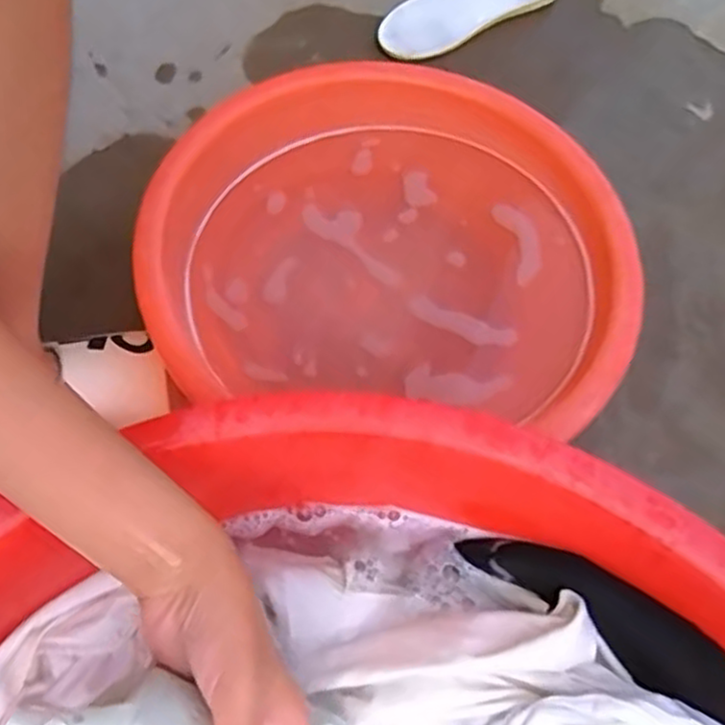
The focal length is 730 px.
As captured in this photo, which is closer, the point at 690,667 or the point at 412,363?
the point at 690,667

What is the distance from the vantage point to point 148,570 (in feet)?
1.058

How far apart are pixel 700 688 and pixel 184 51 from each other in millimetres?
722

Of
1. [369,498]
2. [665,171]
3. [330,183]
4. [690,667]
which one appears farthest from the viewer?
[665,171]

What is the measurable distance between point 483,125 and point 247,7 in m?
0.378

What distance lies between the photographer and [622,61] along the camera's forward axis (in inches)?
31.77

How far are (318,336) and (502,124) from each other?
24.3cm

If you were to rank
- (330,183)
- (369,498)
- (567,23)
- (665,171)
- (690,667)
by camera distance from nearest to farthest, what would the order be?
(690,667)
(369,498)
(330,183)
(665,171)
(567,23)

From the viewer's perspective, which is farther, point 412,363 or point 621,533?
point 412,363

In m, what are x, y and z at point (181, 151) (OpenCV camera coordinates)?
(-0.145, -0.170, 0.552)

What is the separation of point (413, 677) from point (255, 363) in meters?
0.232

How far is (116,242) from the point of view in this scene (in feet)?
2.111

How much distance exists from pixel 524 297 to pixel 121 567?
0.363 meters

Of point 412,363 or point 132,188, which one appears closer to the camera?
point 412,363

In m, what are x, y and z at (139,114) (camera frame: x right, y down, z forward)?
(-0.234, -0.261, 0.715)

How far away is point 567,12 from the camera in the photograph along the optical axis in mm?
850

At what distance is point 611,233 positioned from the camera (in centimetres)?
56.1

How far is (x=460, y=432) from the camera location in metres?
0.409

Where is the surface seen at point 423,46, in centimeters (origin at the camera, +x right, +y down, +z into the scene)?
(6.7, -35.7, 80.0)

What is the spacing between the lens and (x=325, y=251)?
58.6 centimetres

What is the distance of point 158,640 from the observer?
1.073 ft

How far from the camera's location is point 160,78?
748 mm

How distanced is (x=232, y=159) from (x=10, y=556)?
34.8 centimetres
